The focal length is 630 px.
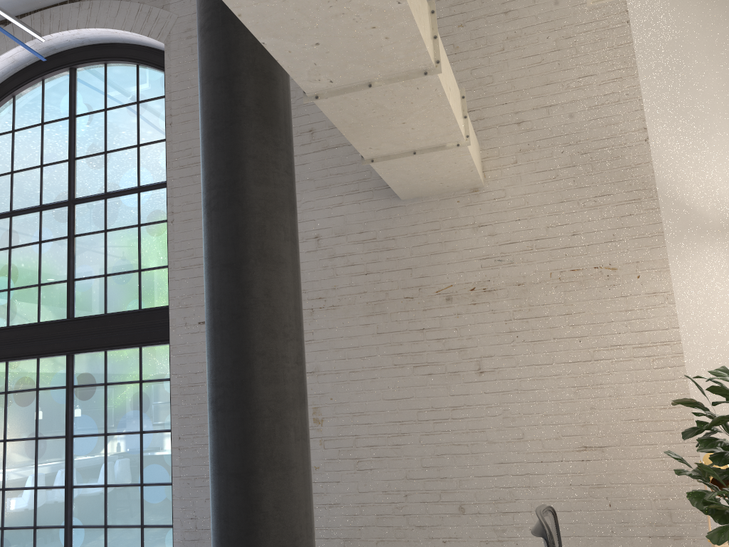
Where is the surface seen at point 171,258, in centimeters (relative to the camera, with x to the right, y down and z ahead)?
(-154, -20, 506)

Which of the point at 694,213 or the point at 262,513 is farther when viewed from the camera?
the point at 694,213

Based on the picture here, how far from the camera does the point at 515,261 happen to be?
4237 mm

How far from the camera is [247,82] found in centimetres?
344

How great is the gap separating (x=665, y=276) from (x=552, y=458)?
4.40 feet

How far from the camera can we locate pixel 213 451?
10.4 ft

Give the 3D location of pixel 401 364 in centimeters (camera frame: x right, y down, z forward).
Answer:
(25, 56, 437)

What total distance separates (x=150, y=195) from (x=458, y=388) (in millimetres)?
3237

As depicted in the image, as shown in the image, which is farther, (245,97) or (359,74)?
(245,97)

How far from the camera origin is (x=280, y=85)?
11.7 feet

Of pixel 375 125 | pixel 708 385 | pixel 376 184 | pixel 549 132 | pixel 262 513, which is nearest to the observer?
pixel 262 513

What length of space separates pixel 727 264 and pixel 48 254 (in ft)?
18.1

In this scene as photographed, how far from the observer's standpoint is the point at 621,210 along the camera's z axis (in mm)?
4083

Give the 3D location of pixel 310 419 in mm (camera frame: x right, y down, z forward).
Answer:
(-384, 970, 4510)

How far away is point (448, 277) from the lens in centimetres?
436

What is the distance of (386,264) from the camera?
451 cm

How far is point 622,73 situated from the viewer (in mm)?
4210

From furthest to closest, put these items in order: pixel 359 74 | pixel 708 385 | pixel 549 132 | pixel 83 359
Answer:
pixel 83 359 → pixel 549 132 → pixel 708 385 → pixel 359 74

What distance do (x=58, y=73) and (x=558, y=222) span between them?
195 inches

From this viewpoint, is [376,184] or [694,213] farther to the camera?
[376,184]

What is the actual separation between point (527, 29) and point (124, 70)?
370cm

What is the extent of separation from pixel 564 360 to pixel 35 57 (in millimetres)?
5603

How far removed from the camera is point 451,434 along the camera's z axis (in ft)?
13.8
